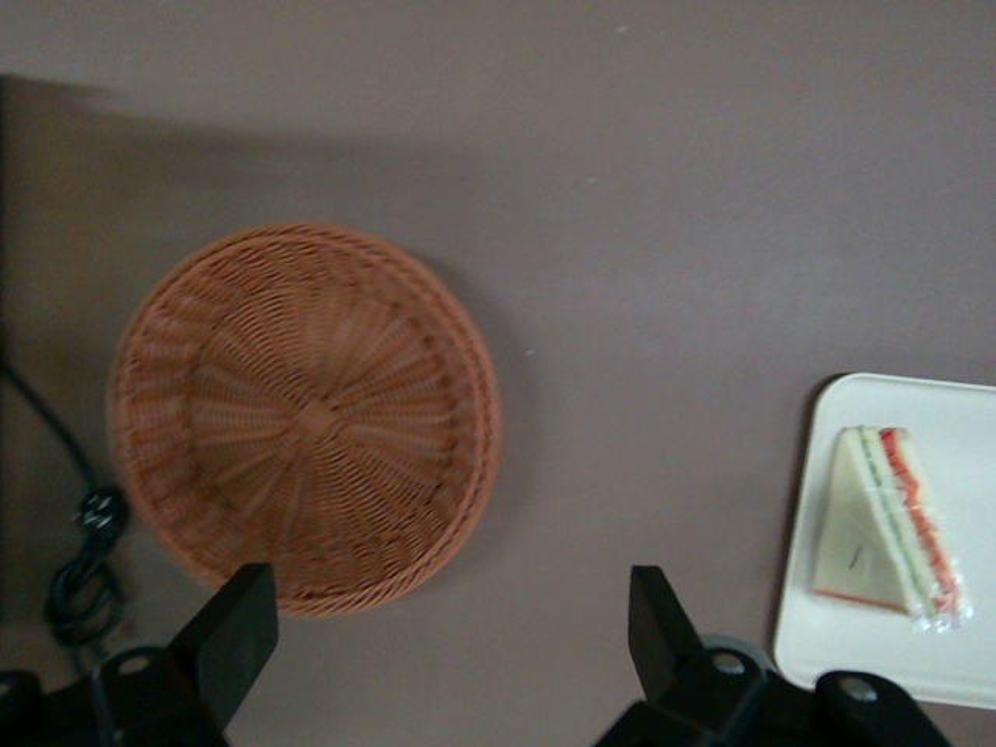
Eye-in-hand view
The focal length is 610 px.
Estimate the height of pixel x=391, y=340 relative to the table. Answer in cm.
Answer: Approximately 1.7 centimeters.
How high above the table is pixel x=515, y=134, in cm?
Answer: Approximately 0.0 centimeters.
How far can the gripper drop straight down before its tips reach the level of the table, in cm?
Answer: Approximately 32.8 centimeters.
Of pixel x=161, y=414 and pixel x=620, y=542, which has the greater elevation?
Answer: Pixel x=161, y=414.
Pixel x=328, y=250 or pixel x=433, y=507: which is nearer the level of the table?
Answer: Pixel x=433, y=507.
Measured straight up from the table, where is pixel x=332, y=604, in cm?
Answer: Approximately 5.7 centimeters.
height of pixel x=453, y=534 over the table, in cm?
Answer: Approximately 5.3 centimeters.
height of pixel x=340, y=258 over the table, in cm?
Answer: Approximately 4.5 centimeters.
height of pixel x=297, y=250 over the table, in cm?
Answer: Approximately 4.5 centimeters.
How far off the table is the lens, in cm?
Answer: Approximately 48.4 centimeters.
